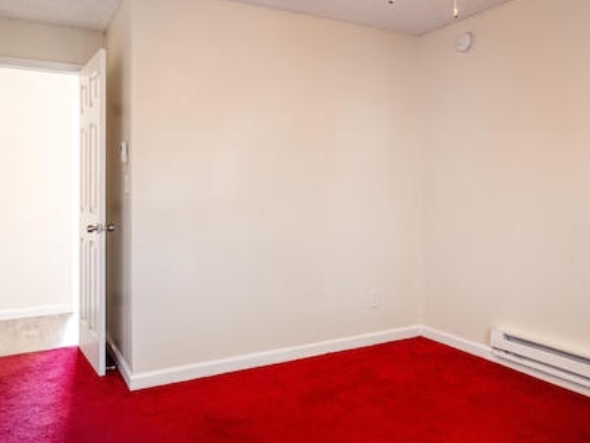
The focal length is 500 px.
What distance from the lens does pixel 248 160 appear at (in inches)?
131

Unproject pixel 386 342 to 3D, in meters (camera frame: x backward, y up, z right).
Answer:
(-3.85, -0.92, 0.70)

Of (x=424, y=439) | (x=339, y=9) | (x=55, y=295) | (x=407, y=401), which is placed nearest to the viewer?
(x=424, y=439)

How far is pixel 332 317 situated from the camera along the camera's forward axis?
3.66 m

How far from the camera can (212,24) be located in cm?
315

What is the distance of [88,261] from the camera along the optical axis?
3.50 m

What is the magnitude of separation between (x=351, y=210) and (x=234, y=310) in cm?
112

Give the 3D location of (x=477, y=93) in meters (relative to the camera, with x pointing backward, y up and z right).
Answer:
(-3.44, 0.90, 1.29)

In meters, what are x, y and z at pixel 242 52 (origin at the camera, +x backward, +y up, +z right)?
(-3.26, 1.12, -0.34)

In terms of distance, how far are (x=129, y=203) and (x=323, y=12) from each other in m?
1.82

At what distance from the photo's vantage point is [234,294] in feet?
10.9

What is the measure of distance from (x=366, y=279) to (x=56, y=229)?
10.6ft

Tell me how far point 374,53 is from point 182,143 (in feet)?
5.40

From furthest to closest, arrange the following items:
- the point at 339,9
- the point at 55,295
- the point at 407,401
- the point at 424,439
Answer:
the point at 55,295
the point at 339,9
the point at 407,401
the point at 424,439

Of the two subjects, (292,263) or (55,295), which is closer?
(292,263)

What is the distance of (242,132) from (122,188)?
0.86 metres

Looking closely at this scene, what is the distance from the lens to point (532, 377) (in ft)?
10.1

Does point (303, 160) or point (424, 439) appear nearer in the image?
point (424, 439)

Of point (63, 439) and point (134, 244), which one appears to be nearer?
point (63, 439)

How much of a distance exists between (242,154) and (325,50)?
3.26 feet

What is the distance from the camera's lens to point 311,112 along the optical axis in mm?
3512

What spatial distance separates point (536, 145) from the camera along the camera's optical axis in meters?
3.06

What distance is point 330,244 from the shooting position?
143 inches
